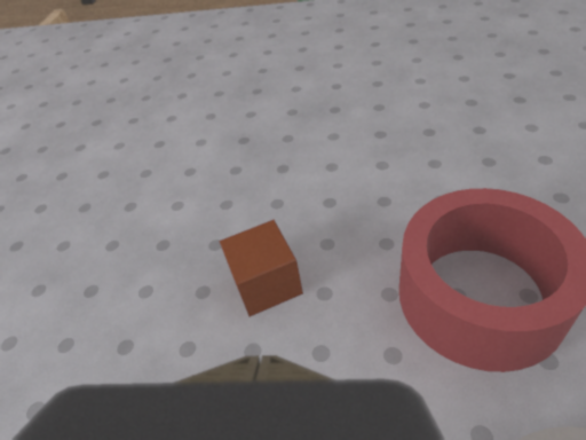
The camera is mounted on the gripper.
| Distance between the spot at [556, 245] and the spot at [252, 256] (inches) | 7.2 inches |
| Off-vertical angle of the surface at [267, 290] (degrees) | 0° |
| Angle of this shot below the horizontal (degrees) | 47° |
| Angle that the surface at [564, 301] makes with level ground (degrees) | 0° |
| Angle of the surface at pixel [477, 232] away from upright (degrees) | 0° |
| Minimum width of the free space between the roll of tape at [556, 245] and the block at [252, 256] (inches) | 2.6 inches |
